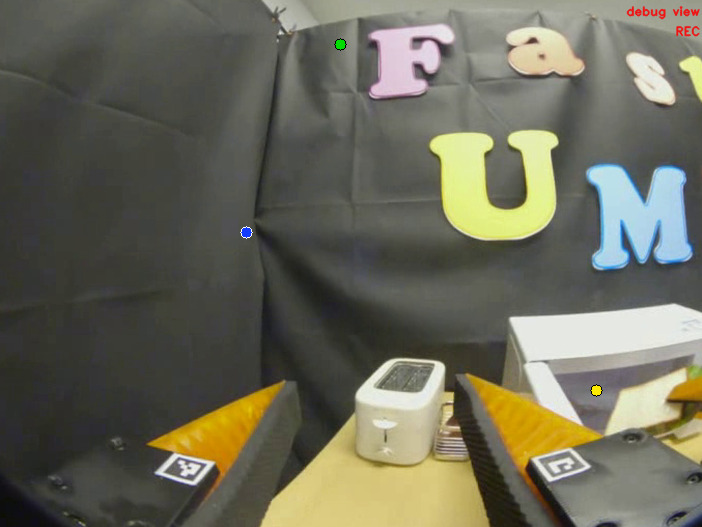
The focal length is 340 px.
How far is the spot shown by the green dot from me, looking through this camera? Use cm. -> The depth is 94.7 cm.
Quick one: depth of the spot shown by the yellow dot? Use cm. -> Roughly 34.2 cm.
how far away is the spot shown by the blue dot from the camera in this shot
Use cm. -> Estimated at 85.2 cm.
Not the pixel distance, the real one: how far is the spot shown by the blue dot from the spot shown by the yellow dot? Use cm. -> ~85.9 cm
